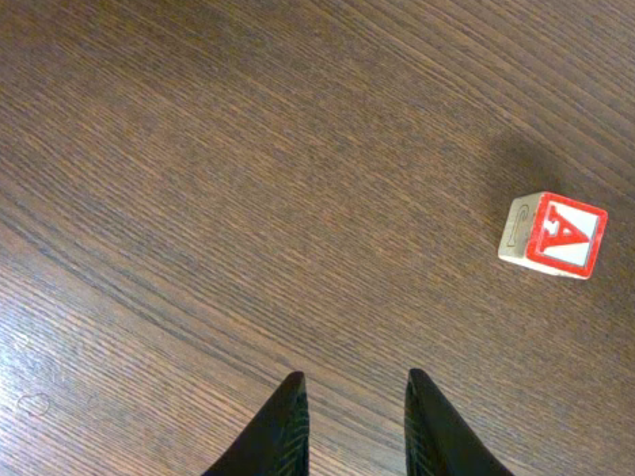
[request] What distance is the spot at (x=353, y=101) from the camera at?
[reply] 0.207 m.
[request] What distance is the spot at (x=97, y=273) from the camera at?
[reply] 0.210 m.
[request] What distance is the spot at (x=407, y=274) from the camera at?
[reply] 0.204 m.
[request] What distance is the spot at (x=632, y=389) from the camera at?
[reply] 0.198 m.
[request] What distance is the spot at (x=31, y=255) from the camera at?
[reply] 0.211 m.
[request] What distance is the spot at (x=409, y=117) from the camera at?
[reply] 0.206 m.
[request] Guess how far the spot at (x=482, y=393) is from the lens.
[reply] 0.201 m.
[request] Say how far the spot at (x=632, y=389) is from the spot at (x=31, y=255).
[reply] 0.289 m.
